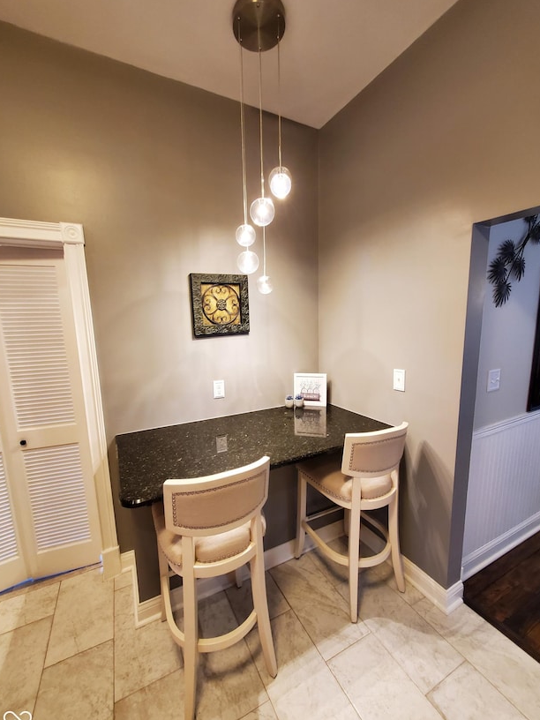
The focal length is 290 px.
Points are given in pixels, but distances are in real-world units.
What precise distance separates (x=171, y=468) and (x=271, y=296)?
129 centimetres

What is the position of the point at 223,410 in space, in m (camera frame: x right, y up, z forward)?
(-0.32, -0.35, 1.96)

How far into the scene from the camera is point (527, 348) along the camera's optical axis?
187 centimetres

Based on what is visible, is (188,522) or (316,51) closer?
(188,522)

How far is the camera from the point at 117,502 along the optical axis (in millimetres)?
1760

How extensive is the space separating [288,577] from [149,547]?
0.90 metres

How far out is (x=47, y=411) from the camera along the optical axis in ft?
5.59

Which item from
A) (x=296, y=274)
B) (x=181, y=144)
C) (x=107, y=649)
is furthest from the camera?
(x=296, y=274)

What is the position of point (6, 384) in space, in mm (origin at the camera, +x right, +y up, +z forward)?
(-1487, -139, 1623)

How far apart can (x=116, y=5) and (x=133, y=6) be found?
76 mm

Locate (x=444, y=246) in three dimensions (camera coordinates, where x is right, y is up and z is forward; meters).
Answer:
(0.85, 0.55, 1.42)

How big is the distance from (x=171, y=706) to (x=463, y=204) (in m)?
2.51

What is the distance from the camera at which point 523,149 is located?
111 centimetres

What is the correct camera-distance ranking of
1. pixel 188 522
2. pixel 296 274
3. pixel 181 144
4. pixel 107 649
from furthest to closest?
1. pixel 296 274
2. pixel 181 144
3. pixel 107 649
4. pixel 188 522

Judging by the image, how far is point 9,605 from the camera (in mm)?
1630

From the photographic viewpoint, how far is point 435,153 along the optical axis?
4.66 ft

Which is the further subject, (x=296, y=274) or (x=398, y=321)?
(x=296, y=274)

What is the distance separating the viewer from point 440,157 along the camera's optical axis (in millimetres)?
1399

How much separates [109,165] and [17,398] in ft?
4.62

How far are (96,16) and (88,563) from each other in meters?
2.99

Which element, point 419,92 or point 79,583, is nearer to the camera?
point 419,92

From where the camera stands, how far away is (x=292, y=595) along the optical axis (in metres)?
1.67

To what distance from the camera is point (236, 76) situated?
5.44ft
